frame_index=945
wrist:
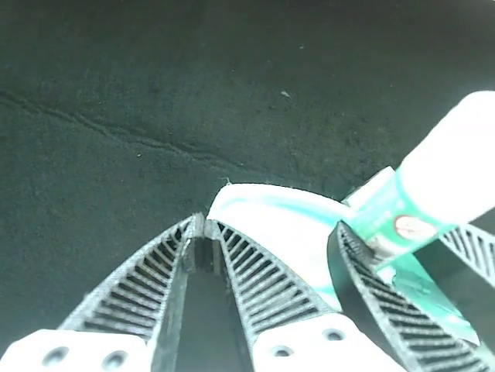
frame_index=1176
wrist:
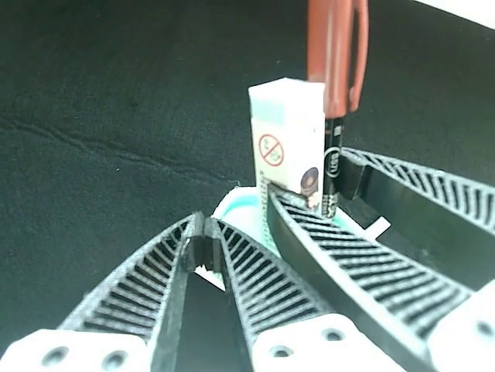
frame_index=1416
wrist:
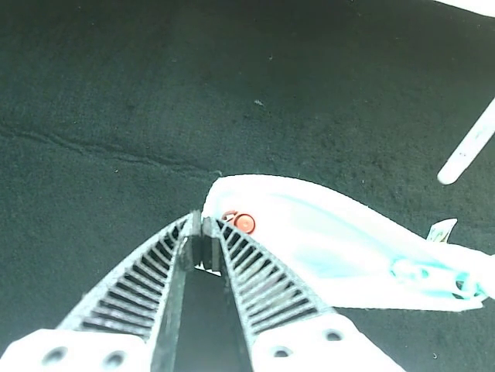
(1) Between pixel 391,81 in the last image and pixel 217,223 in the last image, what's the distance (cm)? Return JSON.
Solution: {"estimate_cm": 23.3}
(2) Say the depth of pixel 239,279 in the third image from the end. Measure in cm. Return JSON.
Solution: {"estimate_cm": 10.5}
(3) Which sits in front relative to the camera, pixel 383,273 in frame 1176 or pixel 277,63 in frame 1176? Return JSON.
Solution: {"estimate": "pixel 383,273 in frame 1176"}
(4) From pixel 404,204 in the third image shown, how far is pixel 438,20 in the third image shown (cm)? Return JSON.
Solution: {"estimate_cm": 15.7}
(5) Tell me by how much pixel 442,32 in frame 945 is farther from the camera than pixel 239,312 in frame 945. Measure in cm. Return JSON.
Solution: {"estimate_cm": 22.4}
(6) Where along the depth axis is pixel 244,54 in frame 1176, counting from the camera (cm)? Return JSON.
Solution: {"estimate_cm": 36.7}
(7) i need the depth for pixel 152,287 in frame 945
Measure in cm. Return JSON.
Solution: {"estimate_cm": 10.3}
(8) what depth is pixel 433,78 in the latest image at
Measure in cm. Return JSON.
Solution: {"estimate_cm": 28.9}
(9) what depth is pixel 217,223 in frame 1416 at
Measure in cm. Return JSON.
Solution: {"estimate_cm": 13.8}
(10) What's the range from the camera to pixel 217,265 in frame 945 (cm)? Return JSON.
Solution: {"estimate_cm": 12.9}
